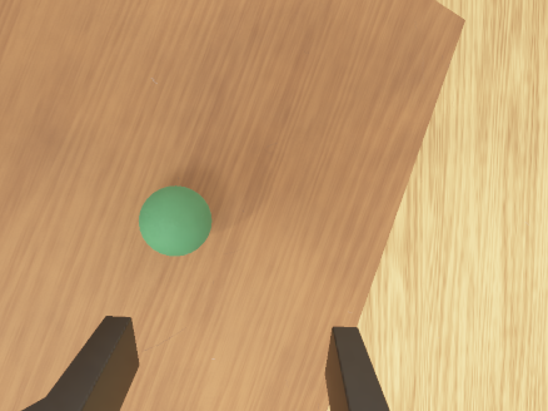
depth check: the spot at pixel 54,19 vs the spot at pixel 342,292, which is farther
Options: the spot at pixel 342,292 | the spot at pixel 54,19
the spot at pixel 342,292
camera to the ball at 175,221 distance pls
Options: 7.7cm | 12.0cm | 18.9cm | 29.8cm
18.9cm
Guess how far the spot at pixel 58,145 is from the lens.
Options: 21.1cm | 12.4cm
21.1cm
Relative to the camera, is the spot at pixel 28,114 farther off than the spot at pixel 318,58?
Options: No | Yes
No
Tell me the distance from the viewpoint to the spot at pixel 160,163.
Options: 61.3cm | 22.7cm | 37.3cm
22.7cm
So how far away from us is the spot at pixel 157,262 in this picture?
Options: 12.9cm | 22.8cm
22.8cm
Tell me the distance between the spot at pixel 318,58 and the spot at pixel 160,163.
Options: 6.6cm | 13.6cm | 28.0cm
13.6cm
